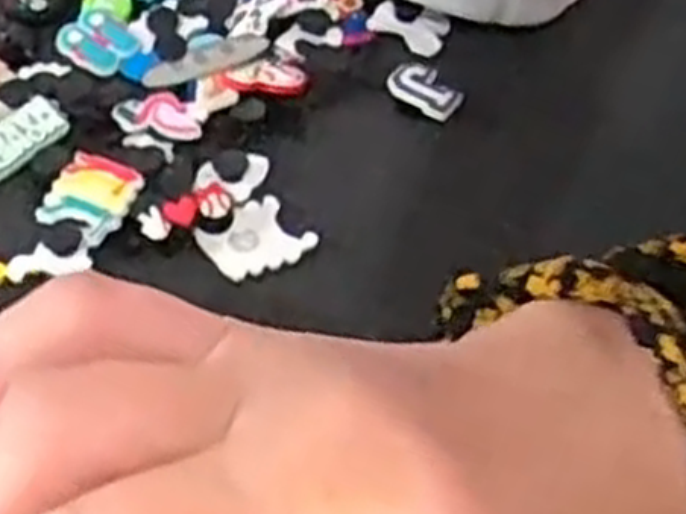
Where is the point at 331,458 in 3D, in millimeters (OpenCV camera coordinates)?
(-2, 28, 165)

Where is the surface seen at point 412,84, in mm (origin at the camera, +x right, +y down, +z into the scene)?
(24, -60, 419)

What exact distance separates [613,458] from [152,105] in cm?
23.4

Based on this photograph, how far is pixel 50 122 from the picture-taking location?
15.54 inches

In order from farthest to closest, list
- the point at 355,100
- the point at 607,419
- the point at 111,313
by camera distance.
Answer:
the point at 355,100, the point at 607,419, the point at 111,313

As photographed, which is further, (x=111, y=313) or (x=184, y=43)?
(x=184, y=43)

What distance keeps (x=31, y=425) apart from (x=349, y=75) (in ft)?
0.896

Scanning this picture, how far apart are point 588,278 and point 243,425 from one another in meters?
0.093

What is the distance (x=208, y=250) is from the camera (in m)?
0.371

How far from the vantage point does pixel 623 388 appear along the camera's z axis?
8.72 inches

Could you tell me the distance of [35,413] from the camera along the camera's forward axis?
17.0 cm

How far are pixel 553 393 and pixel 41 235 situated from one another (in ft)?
0.664

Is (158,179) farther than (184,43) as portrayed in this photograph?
No

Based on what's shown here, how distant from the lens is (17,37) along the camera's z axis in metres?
0.427

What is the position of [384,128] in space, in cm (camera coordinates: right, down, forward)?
(1.4, -4.4, 41.1)

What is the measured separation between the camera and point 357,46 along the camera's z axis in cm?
43.4

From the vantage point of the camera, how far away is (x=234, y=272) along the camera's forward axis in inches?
14.43

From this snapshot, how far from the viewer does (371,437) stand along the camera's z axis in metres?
0.168

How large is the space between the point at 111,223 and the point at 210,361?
191 millimetres

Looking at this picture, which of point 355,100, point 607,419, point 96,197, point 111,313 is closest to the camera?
point 111,313

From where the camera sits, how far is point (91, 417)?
17.0 cm

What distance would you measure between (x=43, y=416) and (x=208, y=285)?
19.7cm
